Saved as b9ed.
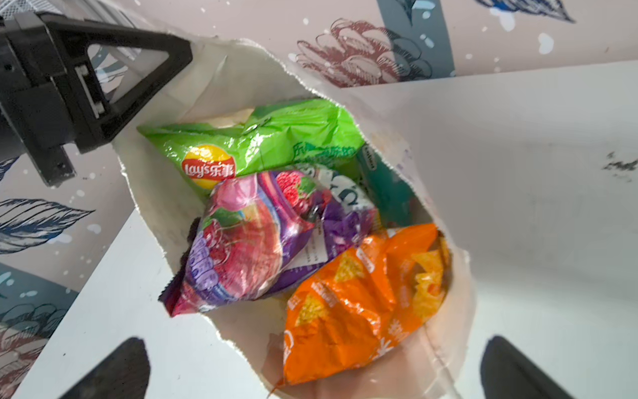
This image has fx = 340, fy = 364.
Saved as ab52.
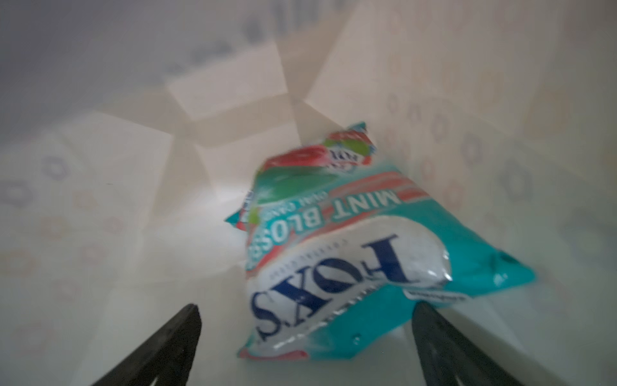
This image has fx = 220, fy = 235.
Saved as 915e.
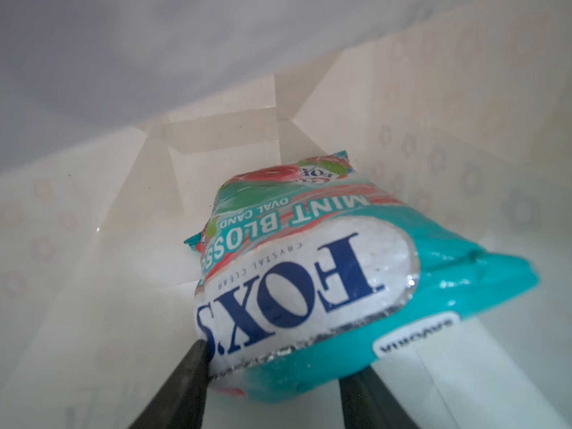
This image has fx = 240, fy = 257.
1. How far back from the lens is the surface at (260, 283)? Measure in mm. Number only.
91
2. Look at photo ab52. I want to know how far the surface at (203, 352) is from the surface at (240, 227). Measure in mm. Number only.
74
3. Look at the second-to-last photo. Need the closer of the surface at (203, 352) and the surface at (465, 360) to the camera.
surface at (465, 360)
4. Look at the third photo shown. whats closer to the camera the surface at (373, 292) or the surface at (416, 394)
surface at (373, 292)
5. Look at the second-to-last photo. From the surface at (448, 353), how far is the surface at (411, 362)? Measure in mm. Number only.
48
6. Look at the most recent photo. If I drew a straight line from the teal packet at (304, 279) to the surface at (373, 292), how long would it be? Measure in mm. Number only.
23
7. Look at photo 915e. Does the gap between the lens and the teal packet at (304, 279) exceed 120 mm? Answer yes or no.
No.
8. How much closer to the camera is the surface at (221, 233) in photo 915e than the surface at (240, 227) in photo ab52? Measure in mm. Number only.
51
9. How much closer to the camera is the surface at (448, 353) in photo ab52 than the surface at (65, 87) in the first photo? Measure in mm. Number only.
89
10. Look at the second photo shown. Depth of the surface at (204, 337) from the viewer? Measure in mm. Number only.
125
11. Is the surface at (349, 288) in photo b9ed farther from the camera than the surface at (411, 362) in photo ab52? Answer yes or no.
Yes.
